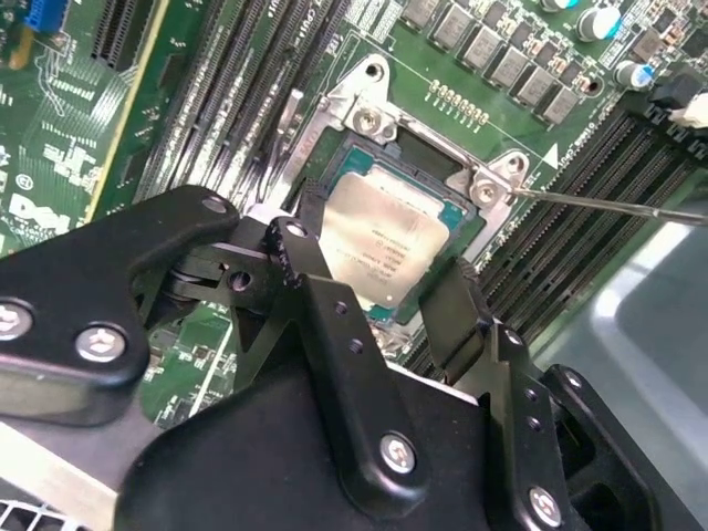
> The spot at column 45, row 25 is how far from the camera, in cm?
12 centimetres
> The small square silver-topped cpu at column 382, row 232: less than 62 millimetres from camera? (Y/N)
N
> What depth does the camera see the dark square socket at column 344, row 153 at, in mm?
142 millimetres
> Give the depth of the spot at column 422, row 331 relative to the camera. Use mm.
178 millimetres
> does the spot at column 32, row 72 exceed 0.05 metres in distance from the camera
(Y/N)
Y
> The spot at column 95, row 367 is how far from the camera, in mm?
58 millimetres
